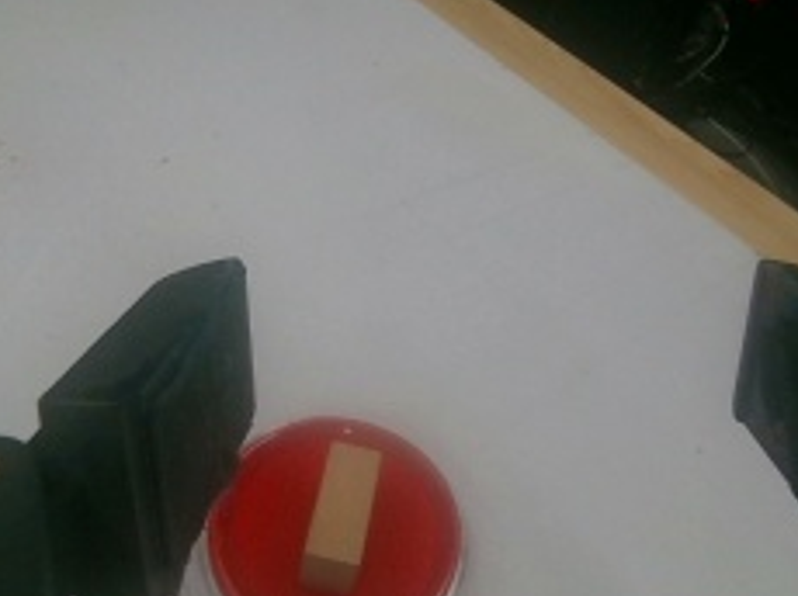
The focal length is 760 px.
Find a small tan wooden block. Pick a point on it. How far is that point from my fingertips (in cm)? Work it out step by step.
Where the fingertips would meet: pixel (494, 345), depth ≈ 11.2 cm
Small tan wooden block: pixel (352, 462), depth ≈ 21.3 cm
Ahead = object depth - fingertip depth = 21.3 - 11.2 = 10.1 cm
Right of the fingertips ≈ -3.2 cm
Down from the fingertips ≈ 4.1 cm
Straight-line distance = sqrt(ahead^2 + right^2 + down^2) = sqrt(10.1^2 + (-3.2)^2 + 4.1^2) = 11.4 cm
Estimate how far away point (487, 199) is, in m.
0.380
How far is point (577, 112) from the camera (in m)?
0.497
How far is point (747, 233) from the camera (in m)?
0.441
